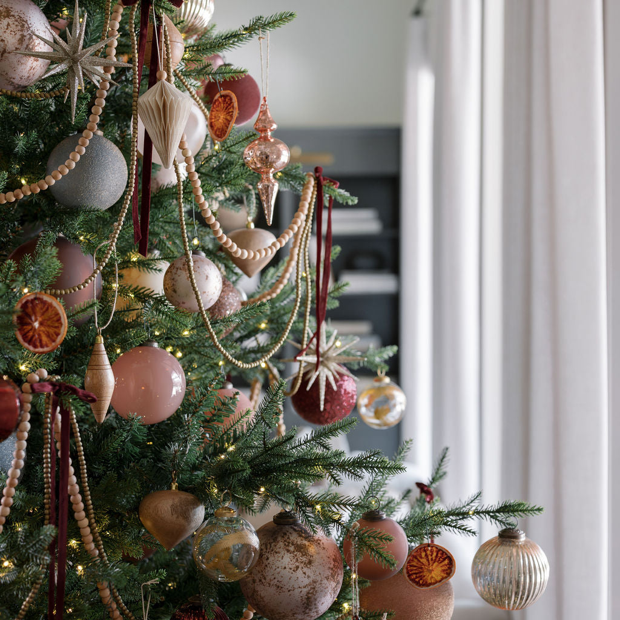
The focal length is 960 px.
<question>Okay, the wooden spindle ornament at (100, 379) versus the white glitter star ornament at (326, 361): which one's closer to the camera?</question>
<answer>Going with the wooden spindle ornament.</answer>
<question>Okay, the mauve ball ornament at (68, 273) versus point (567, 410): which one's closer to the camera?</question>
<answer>Going with the mauve ball ornament at (68, 273).</answer>
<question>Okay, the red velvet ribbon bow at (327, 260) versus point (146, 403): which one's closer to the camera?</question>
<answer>Going with point (146, 403).</answer>
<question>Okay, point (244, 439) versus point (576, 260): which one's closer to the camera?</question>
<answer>Going with point (244, 439).</answer>
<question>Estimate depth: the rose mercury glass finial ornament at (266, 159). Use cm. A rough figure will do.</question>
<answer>Roughly 106 centimeters from the viewpoint.</answer>
